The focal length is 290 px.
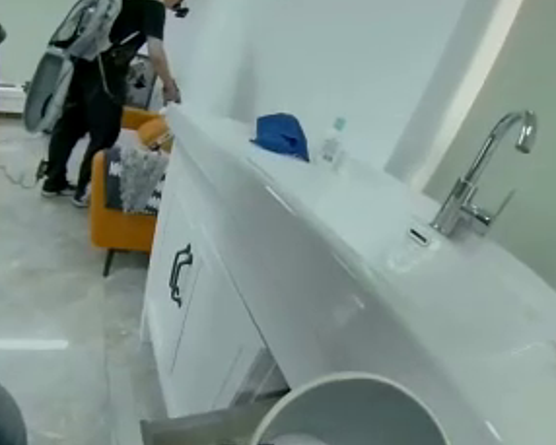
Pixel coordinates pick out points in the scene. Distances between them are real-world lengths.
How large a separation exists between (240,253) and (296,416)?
0.265 meters

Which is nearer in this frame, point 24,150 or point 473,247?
point 473,247

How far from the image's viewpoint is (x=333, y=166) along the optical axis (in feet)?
2.695

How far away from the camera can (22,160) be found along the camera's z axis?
77.75 inches

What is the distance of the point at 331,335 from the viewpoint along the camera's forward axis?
0.157 m

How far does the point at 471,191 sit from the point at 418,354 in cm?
51.1

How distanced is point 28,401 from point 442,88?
4.770 feet

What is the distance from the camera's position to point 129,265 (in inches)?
51.51

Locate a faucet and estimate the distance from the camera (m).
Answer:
(455, 203), 0.524 m

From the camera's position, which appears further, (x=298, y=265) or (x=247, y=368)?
(x=247, y=368)

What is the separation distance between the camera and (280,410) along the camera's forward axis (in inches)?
3.55

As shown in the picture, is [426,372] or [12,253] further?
[12,253]

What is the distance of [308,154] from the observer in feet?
2.526

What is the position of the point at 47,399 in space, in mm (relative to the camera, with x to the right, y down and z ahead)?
(-695, 487, 602)

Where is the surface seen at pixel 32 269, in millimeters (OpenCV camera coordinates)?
(-1089, 145, 1037)

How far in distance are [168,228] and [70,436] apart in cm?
65.6

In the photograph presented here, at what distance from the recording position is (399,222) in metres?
0.574

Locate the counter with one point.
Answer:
(450,311)

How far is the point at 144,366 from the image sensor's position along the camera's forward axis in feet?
2.802
